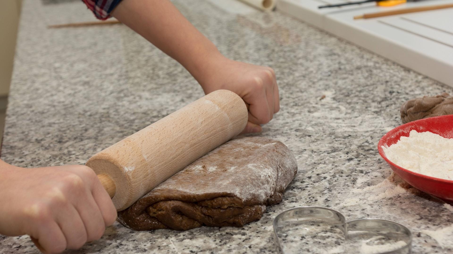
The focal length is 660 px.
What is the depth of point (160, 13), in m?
0.886
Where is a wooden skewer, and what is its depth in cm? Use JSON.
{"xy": [86, 24], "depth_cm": 163.9}
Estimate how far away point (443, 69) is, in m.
0.964
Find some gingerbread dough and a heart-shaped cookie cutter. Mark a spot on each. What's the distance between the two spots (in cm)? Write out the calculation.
Gingerbread dough: at (217, 189), depth ~ 66.6 cm
Heart-shaped cookie cutter: at (337, 233), depth ~ 64.6 cm
Difference across the image ~ 12.6 cm
Depth difference = 66.6 - 64.6 = 2.0 cm
Distance = sqrt(difference across the image**2 + depth difference**2) = sqrt(12.6**2 + 2.0**2) = 12.8 cm
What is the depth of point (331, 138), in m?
0.843
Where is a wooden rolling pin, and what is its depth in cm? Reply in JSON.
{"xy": [168, 145], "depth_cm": 72.1}
